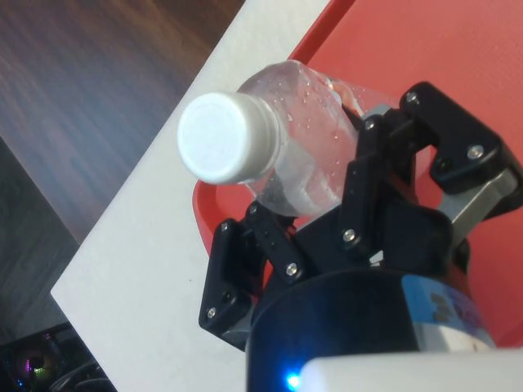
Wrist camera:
Is the gap between the camera and the tray near 425,48 smaller than 190 mm?
[A] Yes
[B] No
B
Checking: how far is pixel 97,147 from the tray near 425,48?
[A] 358 mm
[B] 764 mm
A
Let me know the depth of pixel 192,278.
[A] 281 mm
[B] 475 mm
B
Need depth of pixel 475,176 from the camera.
[A] 316 mm
[B] 219 mm
[C] 105 mm
[D] 152 mm
D
Which is nearer to us in this shot, pixel 376,54 or pixel 13,278?
[A] pixel 13,278
[B] pixel 376,54
B
From pixel 48,369, how far is pixel 192,278?
[A] 1771 mm
[B] 611 mm
[C] 359 mm
[D] 1040 mm
D
How far would I have to move to get from pixel 45,274 to pixel 13,278 in a straight line?
[A] 132 mm
[B] 300 mm
[C] 199 mm
C
